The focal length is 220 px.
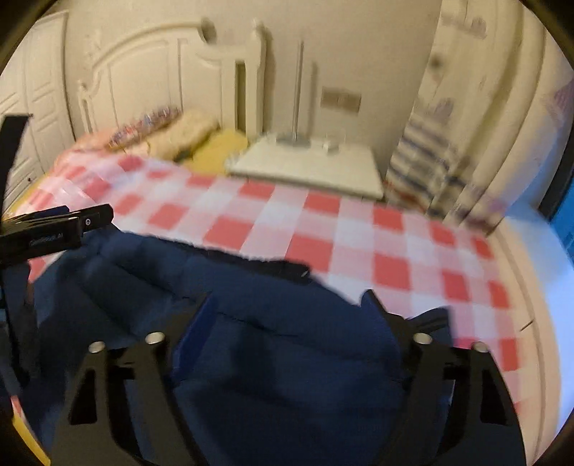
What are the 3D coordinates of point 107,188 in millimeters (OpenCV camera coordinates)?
(-382, -102, 344)

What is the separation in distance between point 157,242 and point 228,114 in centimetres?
93.3

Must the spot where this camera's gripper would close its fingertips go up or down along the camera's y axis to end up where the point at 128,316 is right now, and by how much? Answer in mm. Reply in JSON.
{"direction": "down", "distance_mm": 39}

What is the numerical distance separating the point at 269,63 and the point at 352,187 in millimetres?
677

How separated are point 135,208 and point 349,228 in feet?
1.196

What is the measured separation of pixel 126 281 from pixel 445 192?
0.707 meters

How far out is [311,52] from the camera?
69.0 cm

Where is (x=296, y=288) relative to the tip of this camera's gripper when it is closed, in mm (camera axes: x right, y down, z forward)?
(6, 10, 64)

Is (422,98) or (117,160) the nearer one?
(117,160)

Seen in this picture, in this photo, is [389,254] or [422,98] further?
[422,98]

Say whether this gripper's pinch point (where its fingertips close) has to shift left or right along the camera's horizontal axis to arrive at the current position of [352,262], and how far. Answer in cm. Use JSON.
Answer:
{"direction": "right", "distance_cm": 8.1}

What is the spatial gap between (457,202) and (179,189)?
55.3cm

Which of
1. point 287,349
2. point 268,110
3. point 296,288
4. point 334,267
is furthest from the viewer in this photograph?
point 268,110

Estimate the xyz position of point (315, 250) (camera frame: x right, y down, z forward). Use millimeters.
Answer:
(36, 18, 288)

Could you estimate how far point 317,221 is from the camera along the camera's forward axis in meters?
0.326

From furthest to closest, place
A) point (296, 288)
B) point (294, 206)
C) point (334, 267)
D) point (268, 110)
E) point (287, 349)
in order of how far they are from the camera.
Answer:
1. point (268, 110)
2. point (294, 206)
3. point (334, 267)
4. point (296, 288)
5. point (287, 349)

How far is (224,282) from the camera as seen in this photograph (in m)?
0.189

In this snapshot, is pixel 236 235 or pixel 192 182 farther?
pixel 192 182

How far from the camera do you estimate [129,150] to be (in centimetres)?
68.4

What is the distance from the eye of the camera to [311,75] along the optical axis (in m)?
0.768

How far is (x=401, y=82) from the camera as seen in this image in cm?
68.3

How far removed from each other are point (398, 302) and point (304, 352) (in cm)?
14.6

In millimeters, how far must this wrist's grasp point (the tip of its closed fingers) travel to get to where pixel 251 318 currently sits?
63

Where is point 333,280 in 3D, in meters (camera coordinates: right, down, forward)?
(0.053, 0.053, 0.256)

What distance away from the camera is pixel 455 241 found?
0.318 m

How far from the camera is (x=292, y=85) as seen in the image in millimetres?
814

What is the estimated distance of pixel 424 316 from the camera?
184 mm
